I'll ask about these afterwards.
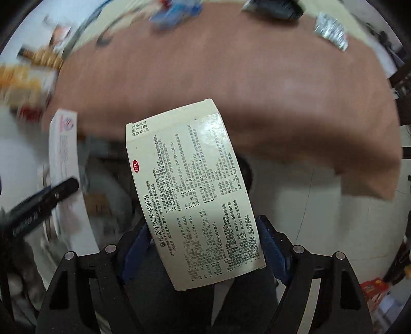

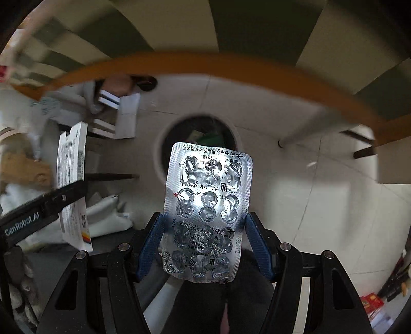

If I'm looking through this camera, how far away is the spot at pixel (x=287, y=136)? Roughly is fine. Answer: ~0.50 metres.
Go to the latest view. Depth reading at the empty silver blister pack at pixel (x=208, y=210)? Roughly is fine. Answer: ~0.11 metres.
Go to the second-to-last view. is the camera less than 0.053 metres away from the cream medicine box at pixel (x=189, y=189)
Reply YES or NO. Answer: NO.
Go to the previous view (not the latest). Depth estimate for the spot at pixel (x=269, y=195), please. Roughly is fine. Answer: ~0.78 metres.
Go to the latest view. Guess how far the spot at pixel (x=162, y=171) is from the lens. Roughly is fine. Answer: ~0.44 metres.
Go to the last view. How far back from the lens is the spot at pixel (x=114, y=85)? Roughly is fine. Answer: ~0.65 metres.
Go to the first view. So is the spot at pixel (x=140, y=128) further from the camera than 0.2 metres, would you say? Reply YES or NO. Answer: NO.
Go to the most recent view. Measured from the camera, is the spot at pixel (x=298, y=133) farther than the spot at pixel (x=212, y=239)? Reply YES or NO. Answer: YES.
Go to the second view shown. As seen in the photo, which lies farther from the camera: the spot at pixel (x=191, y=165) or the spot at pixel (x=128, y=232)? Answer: The spot at pixel (x=128, y=232).
